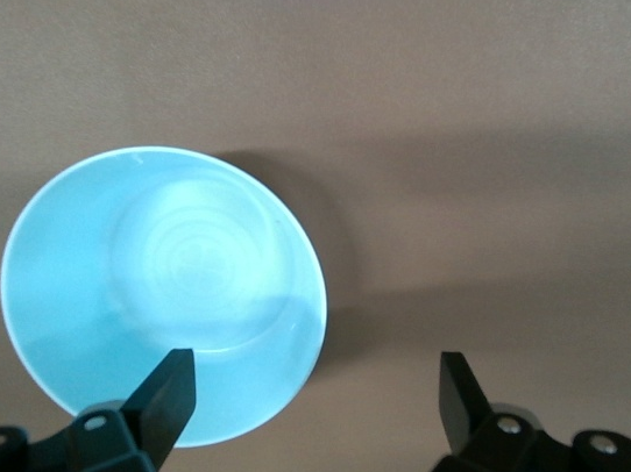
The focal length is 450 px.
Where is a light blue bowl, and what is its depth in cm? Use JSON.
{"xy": [150, 250], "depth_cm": 20.1}
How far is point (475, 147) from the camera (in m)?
0.197
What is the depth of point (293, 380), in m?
0.176
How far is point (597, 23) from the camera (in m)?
0.187
